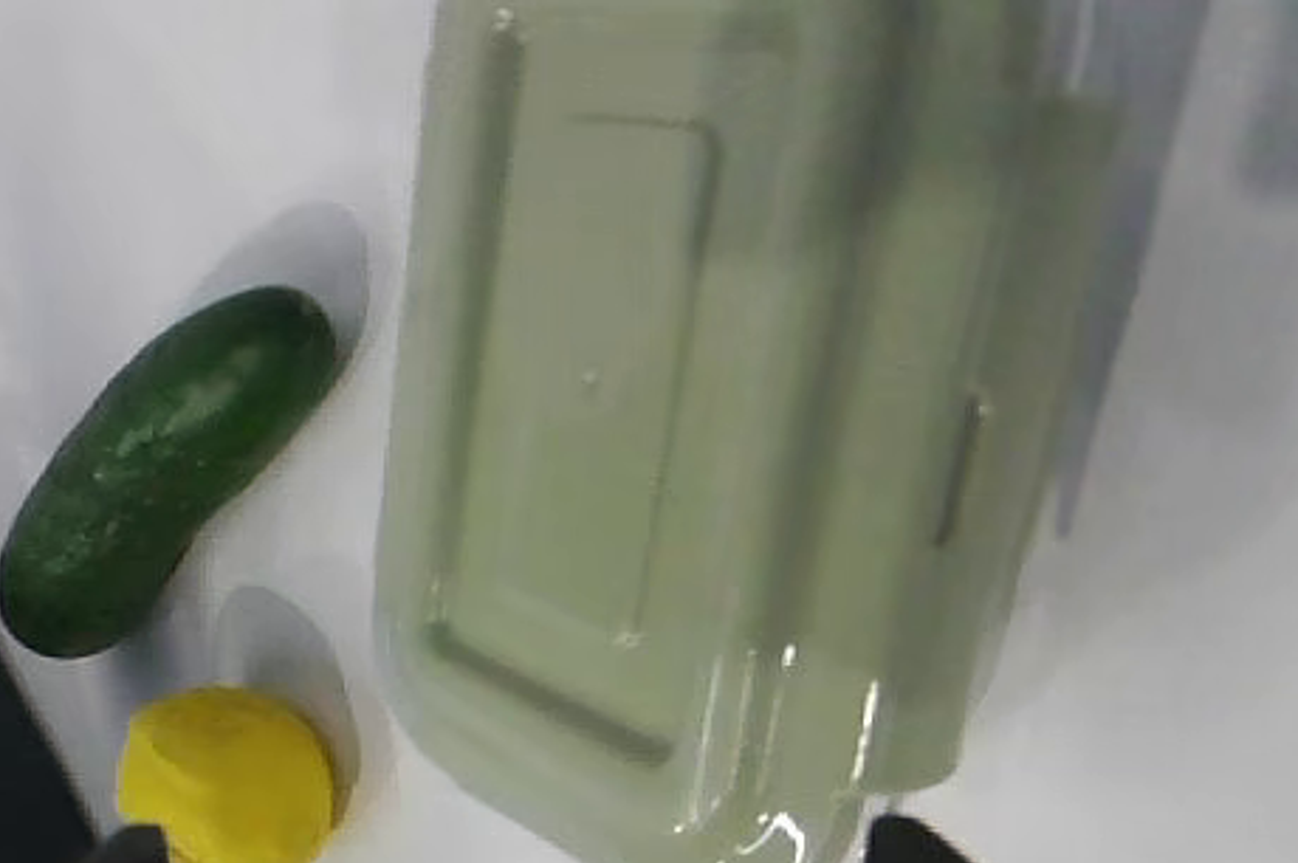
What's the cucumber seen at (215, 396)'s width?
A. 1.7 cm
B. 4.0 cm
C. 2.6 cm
B
